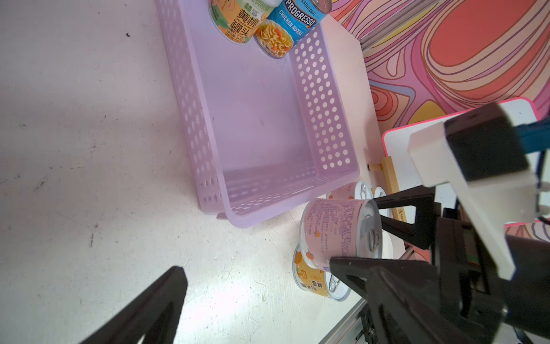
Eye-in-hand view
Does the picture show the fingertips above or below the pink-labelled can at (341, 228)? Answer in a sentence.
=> In the picture, the fingertips are below the pink-labelled can at (341, 228).
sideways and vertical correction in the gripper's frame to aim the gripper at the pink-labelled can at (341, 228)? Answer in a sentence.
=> Aligning the claw with the pink-labelled can at (341, 228) in gripper coordinates takes 2.3 inches to the right and 1.5 inches down.
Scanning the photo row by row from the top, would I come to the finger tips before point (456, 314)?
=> Yes.
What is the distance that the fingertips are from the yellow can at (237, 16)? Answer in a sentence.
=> The fingertips are 12.1 inches from the yellow can at (237, 16).
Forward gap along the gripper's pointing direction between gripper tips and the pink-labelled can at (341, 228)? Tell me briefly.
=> 2.8 inches in the pointing direction.
